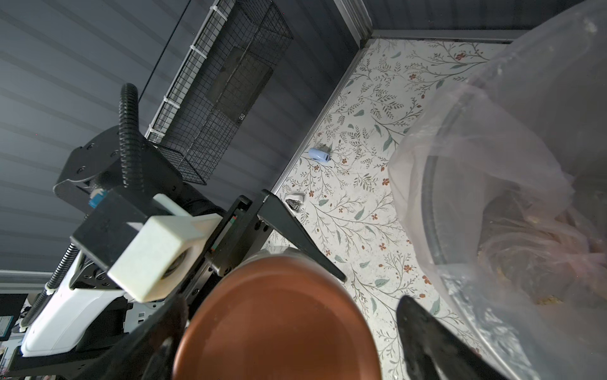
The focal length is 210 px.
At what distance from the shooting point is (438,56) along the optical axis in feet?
1.631

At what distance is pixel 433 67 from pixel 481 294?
52.8 centimetres

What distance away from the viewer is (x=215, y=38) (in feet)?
1.619

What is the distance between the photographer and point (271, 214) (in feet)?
0.547

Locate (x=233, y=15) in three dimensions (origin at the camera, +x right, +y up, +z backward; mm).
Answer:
(-140, 368, -489)

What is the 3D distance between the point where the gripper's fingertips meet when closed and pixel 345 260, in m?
0.430

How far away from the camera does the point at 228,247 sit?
0.166 m

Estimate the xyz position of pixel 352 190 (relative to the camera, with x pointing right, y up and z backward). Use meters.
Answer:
(0.148, -0.008, -0.537)

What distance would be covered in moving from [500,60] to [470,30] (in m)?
0.447

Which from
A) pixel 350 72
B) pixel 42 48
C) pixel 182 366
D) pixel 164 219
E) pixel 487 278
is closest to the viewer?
pixel 182 366

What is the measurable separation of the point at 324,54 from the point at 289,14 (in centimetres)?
15.5

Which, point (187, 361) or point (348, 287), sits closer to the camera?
point (187, 361)

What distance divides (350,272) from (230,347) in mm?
447

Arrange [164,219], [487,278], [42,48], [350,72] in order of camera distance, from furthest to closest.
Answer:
[350,72]
[42,48]
[487,278]
[164,219]

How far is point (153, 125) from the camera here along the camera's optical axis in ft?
1.643

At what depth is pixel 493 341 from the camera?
0.411ft

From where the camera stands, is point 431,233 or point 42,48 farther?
point 42,48

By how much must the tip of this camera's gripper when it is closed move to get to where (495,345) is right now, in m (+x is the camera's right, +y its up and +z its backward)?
(0.118, -0.036, -0.029)

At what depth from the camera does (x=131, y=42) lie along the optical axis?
42.8 cm

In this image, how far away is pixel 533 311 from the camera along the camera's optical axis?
137 mm

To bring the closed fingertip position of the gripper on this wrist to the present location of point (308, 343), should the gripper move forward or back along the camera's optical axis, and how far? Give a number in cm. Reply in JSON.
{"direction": "back", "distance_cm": 1.7}

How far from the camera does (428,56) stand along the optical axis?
513 mm

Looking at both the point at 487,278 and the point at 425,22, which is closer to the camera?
the point at 487,278

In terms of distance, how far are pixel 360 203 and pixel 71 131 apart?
64.2cm

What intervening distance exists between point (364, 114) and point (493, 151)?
0.434 m

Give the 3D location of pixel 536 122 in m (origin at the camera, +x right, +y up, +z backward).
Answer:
(0.234, 0.058, -0.204)

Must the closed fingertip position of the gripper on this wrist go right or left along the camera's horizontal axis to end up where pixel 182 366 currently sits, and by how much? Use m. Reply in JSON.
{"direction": "left", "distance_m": 0.039}
